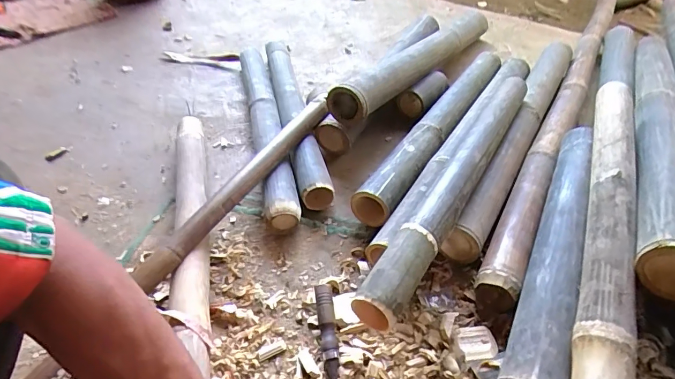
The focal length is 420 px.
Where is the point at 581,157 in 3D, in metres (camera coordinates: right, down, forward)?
(0.413, -0.055, 0.709)

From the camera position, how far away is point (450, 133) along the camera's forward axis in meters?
0.857

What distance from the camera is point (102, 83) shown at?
1.079 metres

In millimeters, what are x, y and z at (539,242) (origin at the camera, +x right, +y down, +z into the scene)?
(296, 77, 612)

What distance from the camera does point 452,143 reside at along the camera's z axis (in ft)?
2.629

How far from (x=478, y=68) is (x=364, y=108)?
1.305 feet

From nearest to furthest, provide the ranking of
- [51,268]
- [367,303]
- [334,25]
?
[51,268], [367,303], [334,25]

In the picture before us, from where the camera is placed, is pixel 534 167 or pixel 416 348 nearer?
pixel 416 348

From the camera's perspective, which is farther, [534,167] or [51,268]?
[534,167]

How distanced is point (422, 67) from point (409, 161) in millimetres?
281

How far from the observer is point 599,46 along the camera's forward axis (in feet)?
3.840

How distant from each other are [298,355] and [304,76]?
80.9cm

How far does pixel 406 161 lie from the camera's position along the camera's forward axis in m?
0.759

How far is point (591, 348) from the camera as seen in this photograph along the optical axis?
0.447 meters

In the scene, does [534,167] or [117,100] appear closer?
[534,167]

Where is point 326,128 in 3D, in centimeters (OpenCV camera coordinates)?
(-2.3, -12.5, 86.0)

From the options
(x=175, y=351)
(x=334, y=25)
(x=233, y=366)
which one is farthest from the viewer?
(x=334, y=25)

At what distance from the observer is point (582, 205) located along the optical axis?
2.035ft

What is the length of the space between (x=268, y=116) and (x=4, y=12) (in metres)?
1.091

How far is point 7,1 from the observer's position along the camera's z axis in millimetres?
1340

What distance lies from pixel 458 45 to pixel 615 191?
2.313 ft

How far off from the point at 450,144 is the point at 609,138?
25.7cm

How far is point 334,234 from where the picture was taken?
2.377 feet
